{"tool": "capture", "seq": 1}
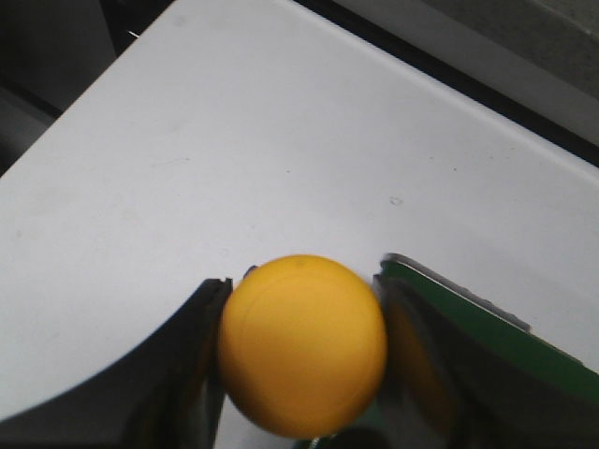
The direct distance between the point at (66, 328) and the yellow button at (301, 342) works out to 22 centimeters.
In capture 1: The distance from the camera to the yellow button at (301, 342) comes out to 10 centimeters.
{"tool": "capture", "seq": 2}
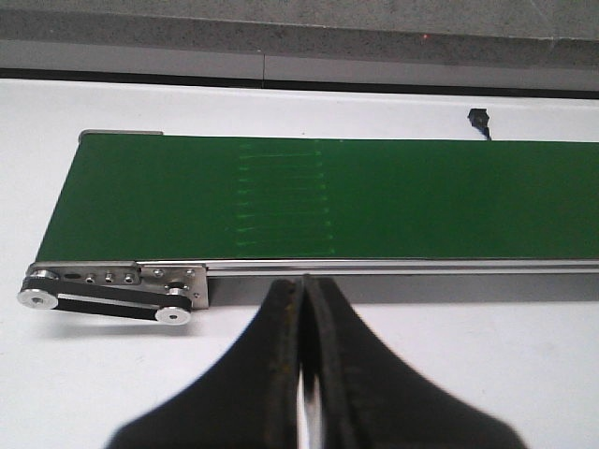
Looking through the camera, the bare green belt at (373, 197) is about 42 centimeters away.
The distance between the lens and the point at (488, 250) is 38 centimeters.
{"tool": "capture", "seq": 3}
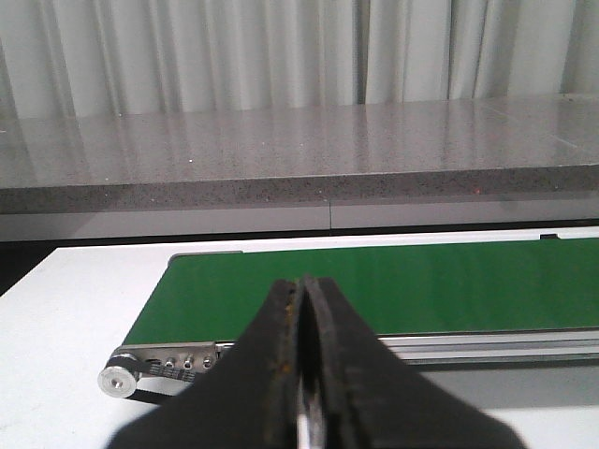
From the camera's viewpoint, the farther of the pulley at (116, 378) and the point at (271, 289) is the pulley at (116, 378).
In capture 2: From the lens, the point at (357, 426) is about 6 centimeters away.
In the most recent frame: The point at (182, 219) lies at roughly 68 centimeters from the camera.
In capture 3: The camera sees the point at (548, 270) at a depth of 42 centimeters.
